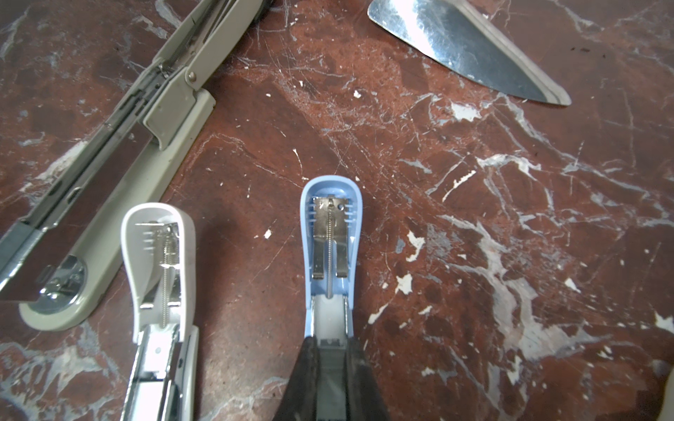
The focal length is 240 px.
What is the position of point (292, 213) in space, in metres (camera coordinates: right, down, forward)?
(-0.022, 0.001, 0.146)

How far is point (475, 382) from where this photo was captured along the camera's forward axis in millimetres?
119

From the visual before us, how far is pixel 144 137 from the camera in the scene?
0.136m

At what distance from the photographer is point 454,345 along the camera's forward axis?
124mm

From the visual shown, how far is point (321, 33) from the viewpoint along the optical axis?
0.193 meters

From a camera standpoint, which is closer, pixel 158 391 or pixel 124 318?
pixel 158 391

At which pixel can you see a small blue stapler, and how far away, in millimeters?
(330, 233), 114 millimeters

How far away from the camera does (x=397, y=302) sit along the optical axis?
13.0 cm

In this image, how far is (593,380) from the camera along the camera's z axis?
0.394 feet

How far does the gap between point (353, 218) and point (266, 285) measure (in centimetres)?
6.1

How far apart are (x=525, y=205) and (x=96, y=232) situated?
0.249 meters

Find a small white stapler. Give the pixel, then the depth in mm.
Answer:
(160, 262), 115 mm

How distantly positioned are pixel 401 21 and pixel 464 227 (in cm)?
15.4

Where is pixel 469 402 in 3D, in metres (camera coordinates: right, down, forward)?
(0.070, 0.088, 0.116)

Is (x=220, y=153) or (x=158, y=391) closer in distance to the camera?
(x=158, y=391)

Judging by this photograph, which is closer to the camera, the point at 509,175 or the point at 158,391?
the point at 158,391

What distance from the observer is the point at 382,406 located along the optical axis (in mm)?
61

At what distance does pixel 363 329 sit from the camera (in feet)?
0.413

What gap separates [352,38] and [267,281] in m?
0.186
